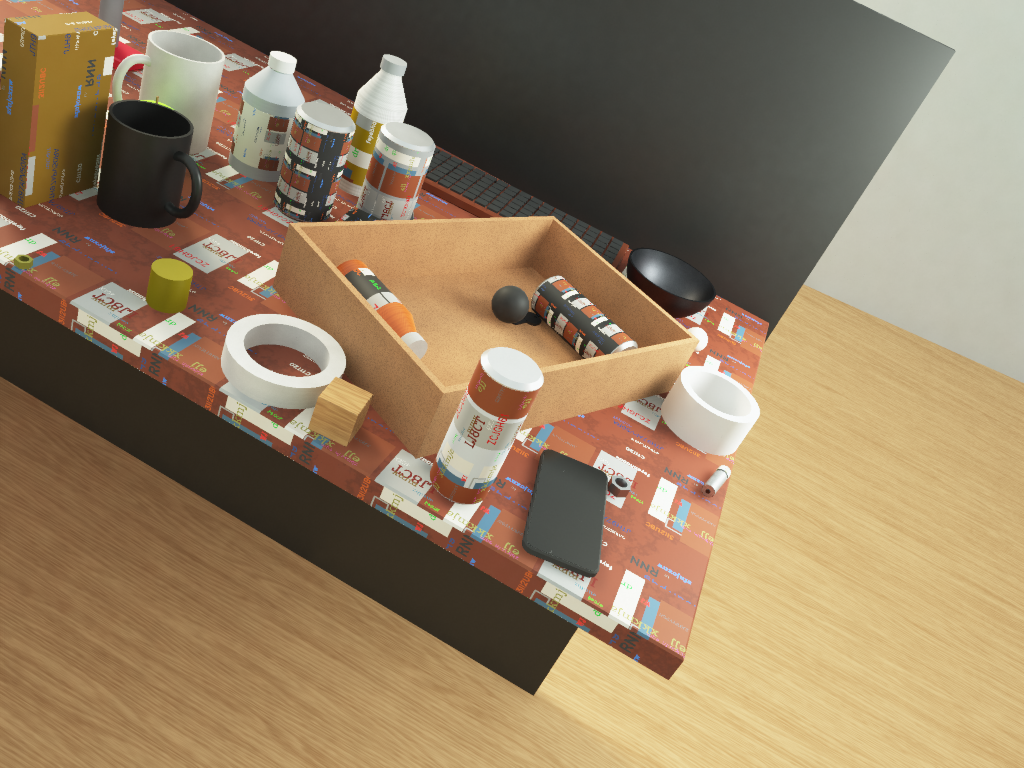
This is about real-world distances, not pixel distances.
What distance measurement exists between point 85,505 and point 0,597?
0.847 ft

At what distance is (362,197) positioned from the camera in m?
1.05

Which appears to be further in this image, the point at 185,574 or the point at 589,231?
the point at 185,574

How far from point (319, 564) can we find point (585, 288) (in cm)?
104.3

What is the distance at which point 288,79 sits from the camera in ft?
3.35

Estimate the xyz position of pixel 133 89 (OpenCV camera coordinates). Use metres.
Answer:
(-0.481, -0.375, 1.131)

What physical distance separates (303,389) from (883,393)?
3420 mm

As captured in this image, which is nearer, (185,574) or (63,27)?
(63,27)

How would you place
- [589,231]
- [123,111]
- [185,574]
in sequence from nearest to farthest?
[123,111], [589,231], [185,574]

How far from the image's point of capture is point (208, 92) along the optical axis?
101.9 centimetres

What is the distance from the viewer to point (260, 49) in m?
1.41

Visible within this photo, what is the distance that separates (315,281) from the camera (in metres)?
0.84

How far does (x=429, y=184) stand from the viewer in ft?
3.99

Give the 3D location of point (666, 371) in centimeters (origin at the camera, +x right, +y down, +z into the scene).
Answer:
(17.3, -1.4, 99.4)

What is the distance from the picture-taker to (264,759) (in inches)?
59.27

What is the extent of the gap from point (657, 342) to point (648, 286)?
13.5cm

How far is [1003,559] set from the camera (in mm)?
2989

